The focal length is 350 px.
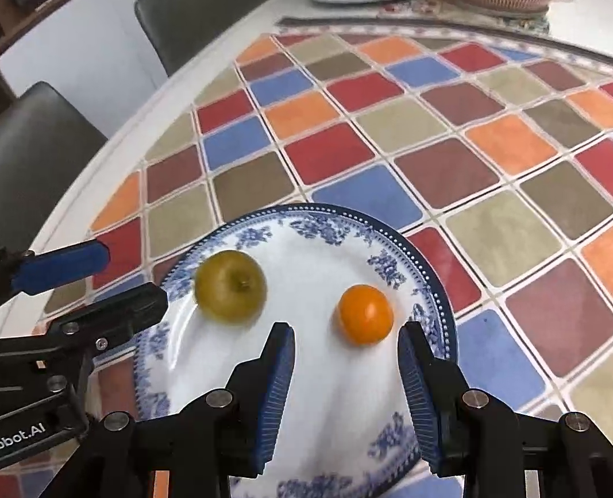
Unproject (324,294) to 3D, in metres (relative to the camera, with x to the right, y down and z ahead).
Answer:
(0.012, 0.030, 0.235)

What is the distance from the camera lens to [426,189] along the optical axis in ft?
0.873

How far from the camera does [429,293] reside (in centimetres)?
20.6

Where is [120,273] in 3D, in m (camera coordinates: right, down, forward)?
(-0.174, 0.024, 0.299)

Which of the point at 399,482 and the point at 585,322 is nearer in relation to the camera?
the point at 399,482

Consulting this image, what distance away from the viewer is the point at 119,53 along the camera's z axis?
83.0cm

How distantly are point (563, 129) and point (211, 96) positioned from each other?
1.401ft

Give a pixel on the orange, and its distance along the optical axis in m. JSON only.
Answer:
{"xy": [365, 315], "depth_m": 0.196}

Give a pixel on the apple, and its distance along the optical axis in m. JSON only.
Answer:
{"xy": [230, 285], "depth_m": 0.212}

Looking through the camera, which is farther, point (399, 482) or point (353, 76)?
point (353, 76)

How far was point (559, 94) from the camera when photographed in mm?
295

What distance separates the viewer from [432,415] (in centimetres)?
7.2

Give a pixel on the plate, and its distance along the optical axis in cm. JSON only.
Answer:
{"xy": [387, 270], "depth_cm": 22.6}

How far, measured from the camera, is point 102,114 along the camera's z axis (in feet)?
2.836

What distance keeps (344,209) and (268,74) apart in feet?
0.918

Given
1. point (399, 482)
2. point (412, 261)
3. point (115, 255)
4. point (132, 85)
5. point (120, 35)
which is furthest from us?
point (132, 85)

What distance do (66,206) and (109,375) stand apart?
268mm

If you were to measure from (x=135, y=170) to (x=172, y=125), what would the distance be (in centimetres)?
8.0

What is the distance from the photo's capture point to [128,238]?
1.057ft

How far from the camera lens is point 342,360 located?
0.209 m
